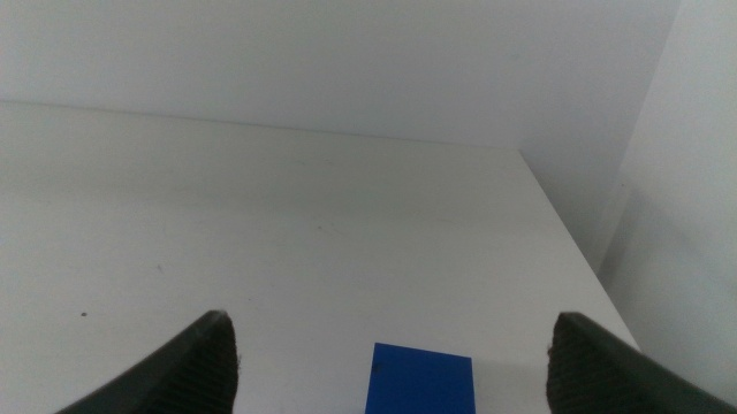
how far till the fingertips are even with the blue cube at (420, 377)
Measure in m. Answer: 0.108
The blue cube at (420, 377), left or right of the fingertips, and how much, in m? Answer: right: 0.018
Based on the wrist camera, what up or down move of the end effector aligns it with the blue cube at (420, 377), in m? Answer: down: 0.095
